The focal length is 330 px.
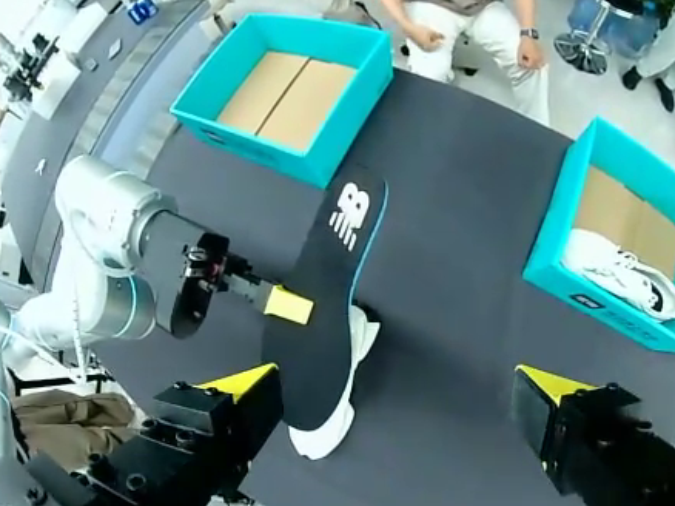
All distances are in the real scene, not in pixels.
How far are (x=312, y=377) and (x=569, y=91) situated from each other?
1.974 meters

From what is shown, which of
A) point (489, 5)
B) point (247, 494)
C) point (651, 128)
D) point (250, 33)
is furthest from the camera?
point (651, 128)

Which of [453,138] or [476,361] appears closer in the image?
[476,361]

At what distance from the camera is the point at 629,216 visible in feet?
1.492

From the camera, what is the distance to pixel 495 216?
0.531 metres

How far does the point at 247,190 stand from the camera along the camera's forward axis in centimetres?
65.3

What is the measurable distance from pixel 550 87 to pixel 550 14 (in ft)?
2.626

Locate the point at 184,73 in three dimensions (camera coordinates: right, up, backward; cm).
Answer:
(-66.7, 71.8, -107.9)

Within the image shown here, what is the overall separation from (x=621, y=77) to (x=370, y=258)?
7.204ft

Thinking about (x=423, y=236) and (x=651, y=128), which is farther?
(x=651, y=128)

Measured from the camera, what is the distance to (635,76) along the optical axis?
113.7cm

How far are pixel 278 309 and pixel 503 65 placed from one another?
1.296 m

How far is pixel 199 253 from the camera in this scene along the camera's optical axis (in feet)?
0.872

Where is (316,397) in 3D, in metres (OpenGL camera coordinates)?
(-0.024, -0.134, -0.284)

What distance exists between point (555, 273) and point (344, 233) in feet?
1.077

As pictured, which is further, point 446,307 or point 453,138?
point 453,138

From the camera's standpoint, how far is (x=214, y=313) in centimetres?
62.1

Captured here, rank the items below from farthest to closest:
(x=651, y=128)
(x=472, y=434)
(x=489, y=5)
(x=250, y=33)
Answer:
(x=651, y=128) > (x=489, y=5) > (x=250, y=33) > (x=472, y=434)

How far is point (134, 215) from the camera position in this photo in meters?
0.284

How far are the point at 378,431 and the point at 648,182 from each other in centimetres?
71.7

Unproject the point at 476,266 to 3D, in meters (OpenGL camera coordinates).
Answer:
(0.240, -0.023, -0.524)

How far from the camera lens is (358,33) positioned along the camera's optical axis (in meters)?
0.530

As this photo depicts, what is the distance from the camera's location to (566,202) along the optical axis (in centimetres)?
41.3
